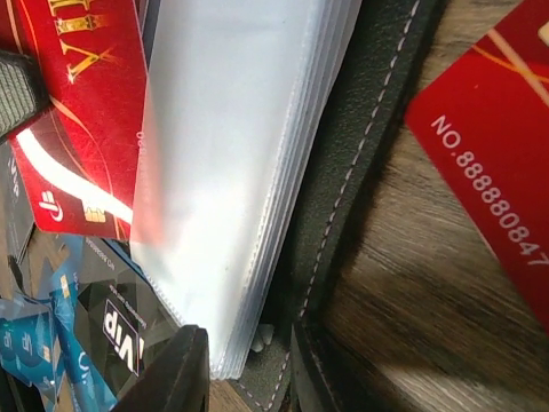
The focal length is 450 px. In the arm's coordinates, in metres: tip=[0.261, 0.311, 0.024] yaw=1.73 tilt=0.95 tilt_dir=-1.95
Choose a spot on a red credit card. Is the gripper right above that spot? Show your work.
Red credit card: at (512, 126)
Where the gripper would land: (278, 342)
Error right in the image ≈ 0.048 m
Error up in the image ≈ 0.044 m
Image right, in the arm's axes = (cos(yaw), sin(yaw)) = (cos(1.73), sin(1.73)) = (-0.159, 0.987)
Image up, in the arm's axes = (-sin(yaw), cos(yaw)) = (-0.987, -0.159)
Move = error right × image right + error up × image up = 0.048 × (-0.159, 0.987) + 0.044 × (-0.987, -0.159) = (-0.051, 0.040) m
Goal = tip + move = (0.261, 0.311) + (-0.051, 0.040) = (0.210, 0.351) m
Distance to move = √((-0.051)² + 0.040²) = 0.065 m
Lined up (within 0.02 m)? 0.065 ≥ 0.02, so no
